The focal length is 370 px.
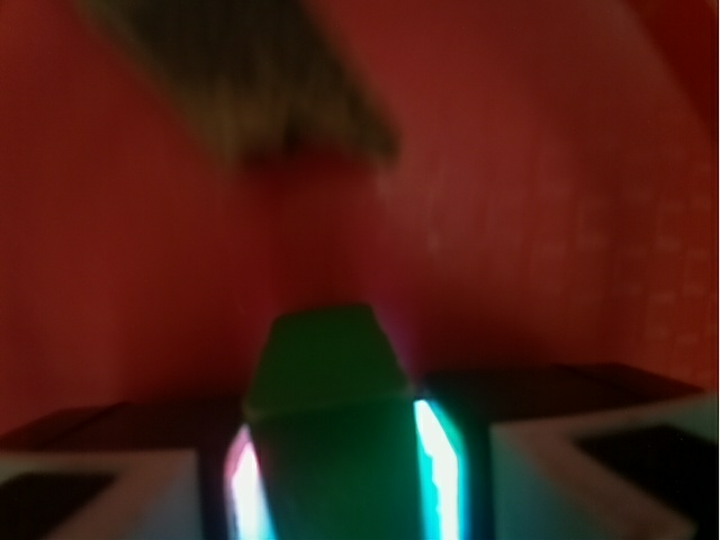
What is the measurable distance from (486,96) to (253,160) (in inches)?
1.98

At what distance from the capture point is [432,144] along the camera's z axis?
77mm

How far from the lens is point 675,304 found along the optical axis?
86mm

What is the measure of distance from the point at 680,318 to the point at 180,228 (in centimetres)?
12.2

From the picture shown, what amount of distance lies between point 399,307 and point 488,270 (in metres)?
0.02

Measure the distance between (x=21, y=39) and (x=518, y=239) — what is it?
0.11m

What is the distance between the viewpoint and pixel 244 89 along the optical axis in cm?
7.0

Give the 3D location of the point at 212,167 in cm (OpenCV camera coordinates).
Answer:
(-2.6, -2.2, 7.5)

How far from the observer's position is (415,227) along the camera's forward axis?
79 millimetres

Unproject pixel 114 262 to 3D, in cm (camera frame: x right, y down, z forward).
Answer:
(-4.8, -0.3, 7.6)

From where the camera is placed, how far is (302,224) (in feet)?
0.25

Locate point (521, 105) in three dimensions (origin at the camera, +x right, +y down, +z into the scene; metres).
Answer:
(0.038, -0.036, 0.076)

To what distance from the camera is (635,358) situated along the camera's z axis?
0.09 metres

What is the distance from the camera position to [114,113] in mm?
71

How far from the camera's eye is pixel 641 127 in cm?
7.9

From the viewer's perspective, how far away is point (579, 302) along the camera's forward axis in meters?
0.08

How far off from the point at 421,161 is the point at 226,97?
0.04 meters

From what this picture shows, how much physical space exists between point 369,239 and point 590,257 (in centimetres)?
5.1
